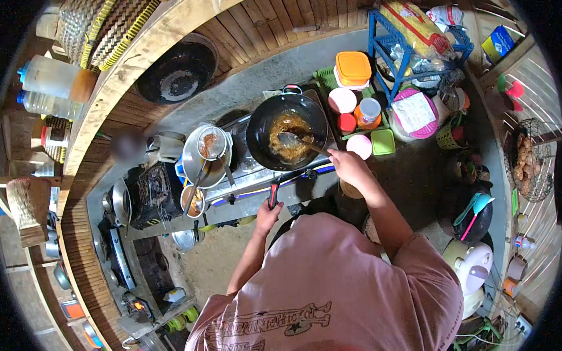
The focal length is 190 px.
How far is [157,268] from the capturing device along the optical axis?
2.054 metres

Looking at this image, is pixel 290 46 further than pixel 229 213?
No

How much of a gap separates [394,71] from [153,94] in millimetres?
900

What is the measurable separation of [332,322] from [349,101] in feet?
2.677

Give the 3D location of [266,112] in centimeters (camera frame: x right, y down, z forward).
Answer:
(-6.0, -26.0, 74.9)

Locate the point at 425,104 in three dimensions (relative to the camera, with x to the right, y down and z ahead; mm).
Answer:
(585, -294, 559)

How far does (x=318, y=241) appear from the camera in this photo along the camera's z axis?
1.332 feet

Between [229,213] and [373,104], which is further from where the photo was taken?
[229,213]

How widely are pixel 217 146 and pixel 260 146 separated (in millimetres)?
220

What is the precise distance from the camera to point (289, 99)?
2.454 feet

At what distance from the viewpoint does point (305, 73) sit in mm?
861

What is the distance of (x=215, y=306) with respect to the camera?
356 mm

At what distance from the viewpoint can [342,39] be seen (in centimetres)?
62.3

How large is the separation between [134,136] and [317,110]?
0.931 m

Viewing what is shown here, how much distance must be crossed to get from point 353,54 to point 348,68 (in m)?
0.084

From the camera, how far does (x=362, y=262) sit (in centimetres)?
29.0

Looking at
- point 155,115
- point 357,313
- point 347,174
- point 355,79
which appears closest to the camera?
point 357,313

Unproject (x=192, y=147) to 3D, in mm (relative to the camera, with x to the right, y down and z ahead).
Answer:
(-439, -144, 861)

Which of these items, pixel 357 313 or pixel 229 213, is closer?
pixel 357 313

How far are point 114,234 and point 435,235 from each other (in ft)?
9.038

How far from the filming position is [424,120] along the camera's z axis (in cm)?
56.9

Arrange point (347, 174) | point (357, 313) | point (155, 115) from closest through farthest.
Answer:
point (357, 313) → point (347, 174) → point (155, 115)

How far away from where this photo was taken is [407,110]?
58.1 cm
